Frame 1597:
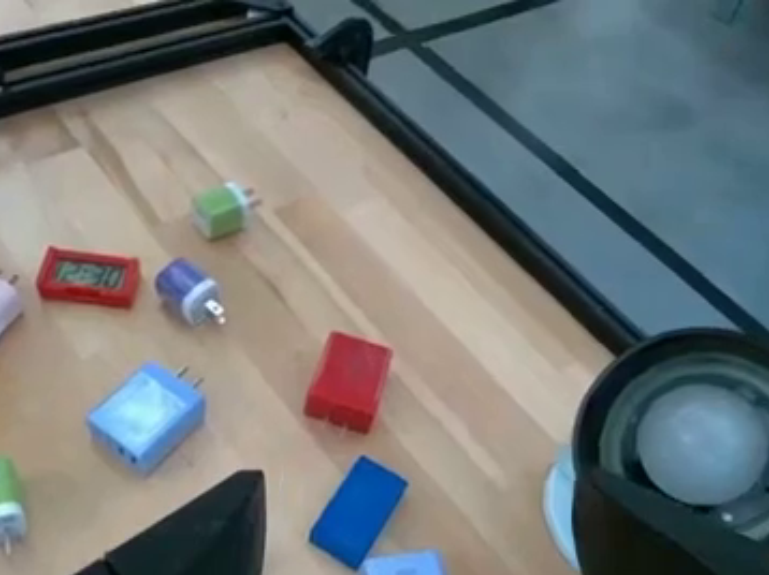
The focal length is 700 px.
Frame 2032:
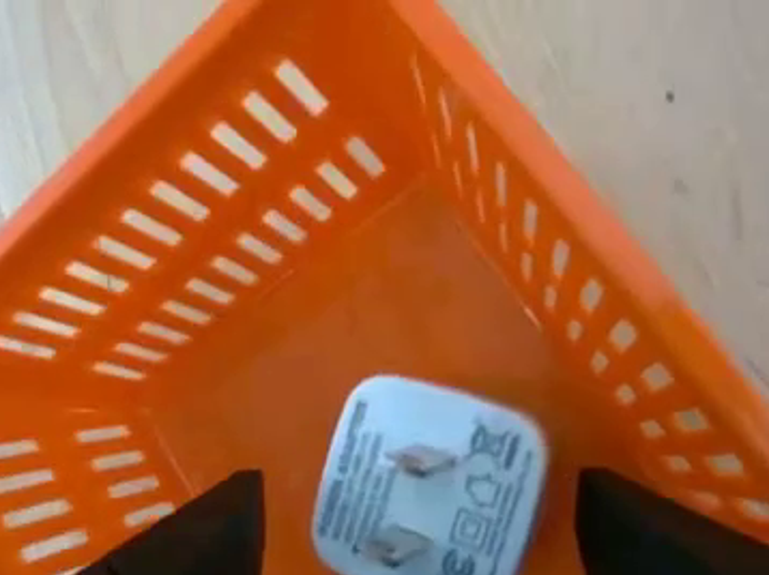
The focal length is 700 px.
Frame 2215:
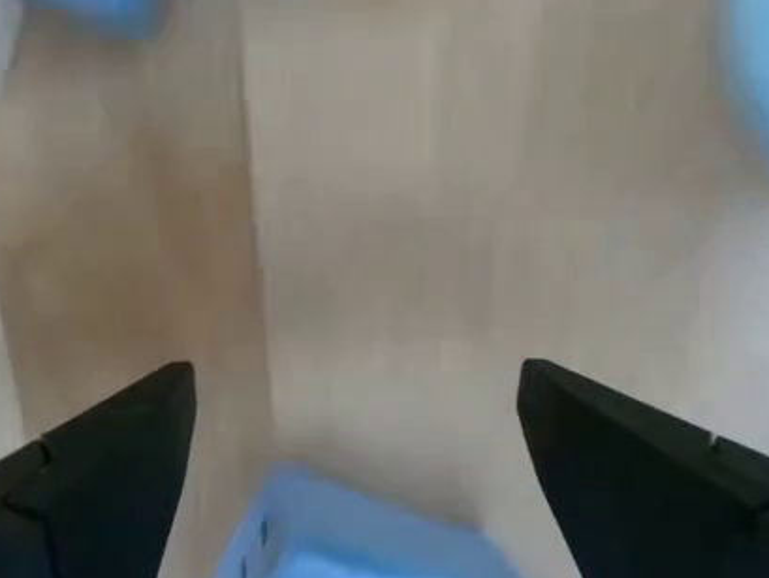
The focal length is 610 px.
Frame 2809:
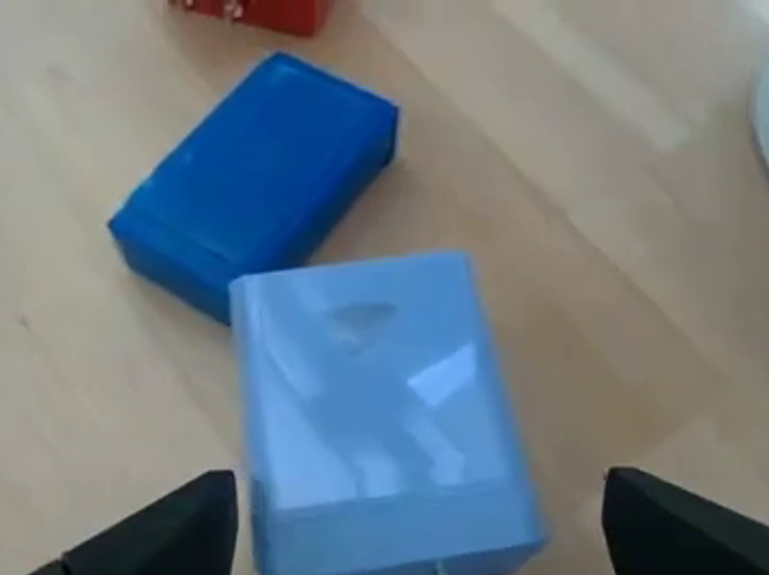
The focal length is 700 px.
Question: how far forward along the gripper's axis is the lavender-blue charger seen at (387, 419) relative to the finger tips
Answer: Around 8 millimeters

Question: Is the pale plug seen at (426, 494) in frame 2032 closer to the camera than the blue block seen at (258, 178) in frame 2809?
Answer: Yes

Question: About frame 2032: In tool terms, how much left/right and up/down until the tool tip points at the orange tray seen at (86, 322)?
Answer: Left: 63 millimeters; up: 19 millimeters

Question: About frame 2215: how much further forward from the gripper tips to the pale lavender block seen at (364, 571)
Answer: Around 9 millimeters

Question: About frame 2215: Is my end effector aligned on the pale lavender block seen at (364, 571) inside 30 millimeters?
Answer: No

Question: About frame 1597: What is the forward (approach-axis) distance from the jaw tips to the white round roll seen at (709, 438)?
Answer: Around 202 millimeters

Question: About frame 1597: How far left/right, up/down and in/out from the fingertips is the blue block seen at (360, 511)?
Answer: Left: 12 millimeters; down: 163 millimeters; forward: 267 millimeters

